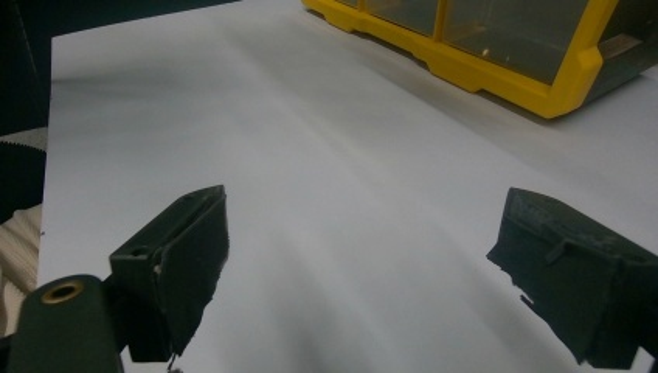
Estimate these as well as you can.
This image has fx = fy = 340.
Am I right that the spot at pixel 227,348 is closer to the camera than the spot at pixel 435,191, or not? Write 1 for yes and 0 for no. 1
Need depth of the spot at pixel 370,257 from the camera. Roughly is fine. Write numbers in words. Eighteen centimetres.
the spot at pixel 132,339 or the spot at pixel 503,190 nearer to camera The spot at pixel 132,339.
